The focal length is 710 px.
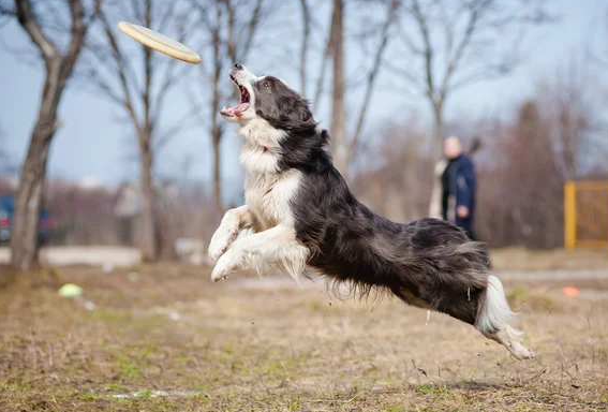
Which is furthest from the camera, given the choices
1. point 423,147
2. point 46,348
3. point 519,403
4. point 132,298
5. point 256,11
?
point 423,147

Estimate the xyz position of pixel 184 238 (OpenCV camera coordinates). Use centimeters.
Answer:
(-473, 130, 2801)

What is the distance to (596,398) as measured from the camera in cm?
445

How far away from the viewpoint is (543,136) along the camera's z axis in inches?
1312

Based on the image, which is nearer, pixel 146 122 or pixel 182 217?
pixel 146 122

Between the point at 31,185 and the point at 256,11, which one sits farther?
the point at 256,11

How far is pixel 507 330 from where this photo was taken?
526cm

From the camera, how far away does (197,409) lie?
470cm

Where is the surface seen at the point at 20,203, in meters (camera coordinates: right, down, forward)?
(-4.70, -0.04, 11.69)

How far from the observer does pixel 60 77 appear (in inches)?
464

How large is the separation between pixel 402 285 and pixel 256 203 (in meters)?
1.25

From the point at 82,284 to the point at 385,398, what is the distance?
8852 mm

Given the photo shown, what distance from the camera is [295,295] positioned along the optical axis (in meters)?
12.5

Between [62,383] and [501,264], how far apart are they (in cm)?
1554

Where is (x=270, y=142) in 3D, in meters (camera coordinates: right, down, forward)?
(-0.25, -0.47, 5.23)

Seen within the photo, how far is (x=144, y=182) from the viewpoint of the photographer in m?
18.4

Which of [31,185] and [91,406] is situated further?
[31,185]

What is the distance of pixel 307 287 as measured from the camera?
547 inches

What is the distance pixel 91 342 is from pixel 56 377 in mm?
1613

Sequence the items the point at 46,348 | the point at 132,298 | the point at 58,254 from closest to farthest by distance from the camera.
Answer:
the point at 46,348, the point at 132,298, the point at 58,254

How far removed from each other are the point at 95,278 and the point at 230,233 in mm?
9001

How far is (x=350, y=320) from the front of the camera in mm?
8989

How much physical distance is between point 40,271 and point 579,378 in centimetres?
911
